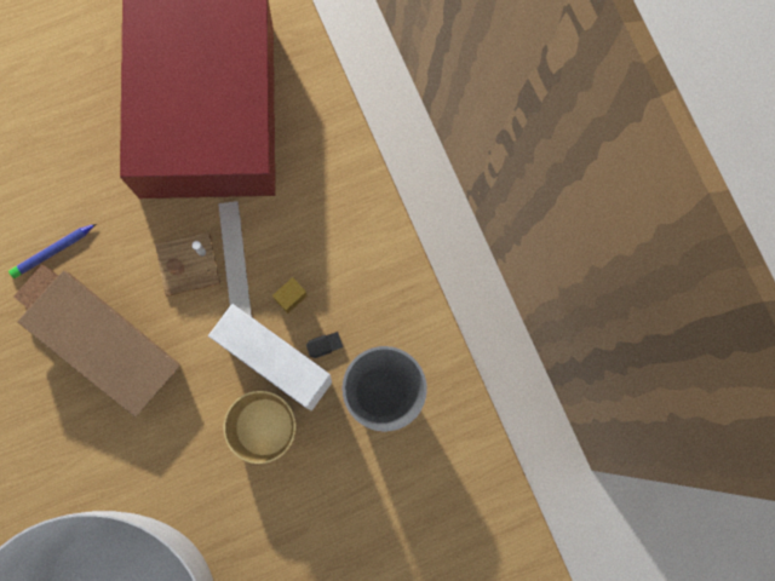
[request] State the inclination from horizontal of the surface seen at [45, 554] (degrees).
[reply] about 81 deg
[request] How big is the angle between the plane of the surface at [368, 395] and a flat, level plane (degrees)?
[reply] about 0 deg
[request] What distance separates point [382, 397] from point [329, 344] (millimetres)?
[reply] about 80 mm
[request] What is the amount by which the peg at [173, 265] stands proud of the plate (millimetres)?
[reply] about 21 mm
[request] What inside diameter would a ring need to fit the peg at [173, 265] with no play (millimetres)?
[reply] about 16 mm
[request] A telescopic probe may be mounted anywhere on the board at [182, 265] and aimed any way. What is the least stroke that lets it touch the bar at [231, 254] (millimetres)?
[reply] about 8 mm
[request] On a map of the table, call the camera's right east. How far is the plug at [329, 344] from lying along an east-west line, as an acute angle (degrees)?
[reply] about 20 deg
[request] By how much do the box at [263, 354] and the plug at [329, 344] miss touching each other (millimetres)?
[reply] about 8 mm
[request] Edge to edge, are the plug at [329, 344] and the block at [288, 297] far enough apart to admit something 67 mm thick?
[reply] no
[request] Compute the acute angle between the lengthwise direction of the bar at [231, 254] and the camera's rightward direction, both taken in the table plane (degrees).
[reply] about 82 deg
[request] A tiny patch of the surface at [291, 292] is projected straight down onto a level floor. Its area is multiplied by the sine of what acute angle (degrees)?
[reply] about 89 deg
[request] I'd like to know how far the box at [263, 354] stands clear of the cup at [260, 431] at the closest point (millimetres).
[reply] about 7 mm
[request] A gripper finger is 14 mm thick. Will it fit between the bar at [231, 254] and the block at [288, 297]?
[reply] yes
